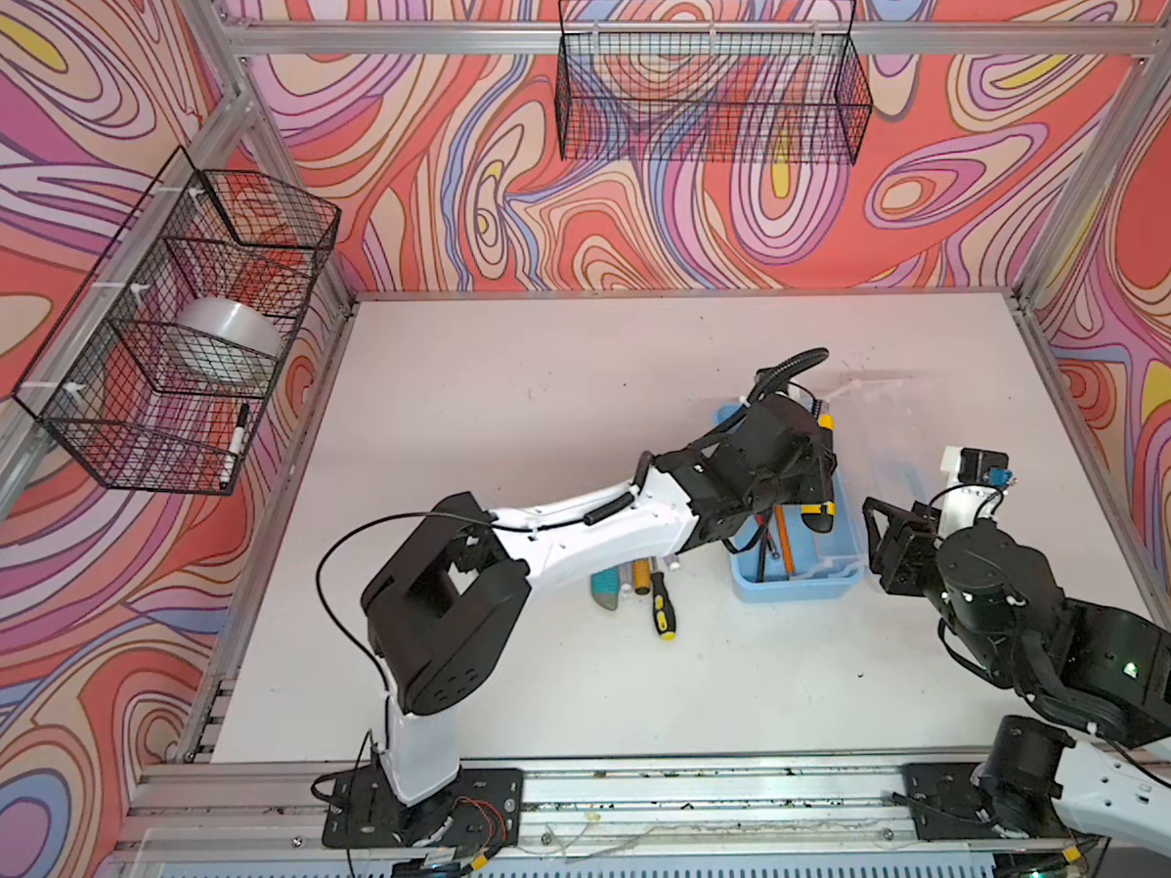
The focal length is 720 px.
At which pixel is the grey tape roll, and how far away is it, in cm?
(230, 345), 71.2 cm
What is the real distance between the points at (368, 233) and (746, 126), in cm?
63.1
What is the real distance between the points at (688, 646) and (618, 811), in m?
0.187
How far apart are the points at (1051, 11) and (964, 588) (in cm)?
80.3
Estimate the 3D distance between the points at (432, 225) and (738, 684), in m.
0.830
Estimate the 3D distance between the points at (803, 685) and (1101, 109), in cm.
89.2
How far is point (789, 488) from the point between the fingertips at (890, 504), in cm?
10.2
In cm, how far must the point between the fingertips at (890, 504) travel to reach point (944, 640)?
14.6
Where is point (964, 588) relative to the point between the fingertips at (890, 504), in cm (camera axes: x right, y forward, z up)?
-2.0, -21.8, -1.7
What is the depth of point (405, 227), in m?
1.173
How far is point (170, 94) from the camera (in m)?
0.841
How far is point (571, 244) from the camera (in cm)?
120.4
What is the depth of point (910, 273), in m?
1.265
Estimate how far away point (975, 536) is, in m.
0.534
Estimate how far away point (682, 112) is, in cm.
103.7
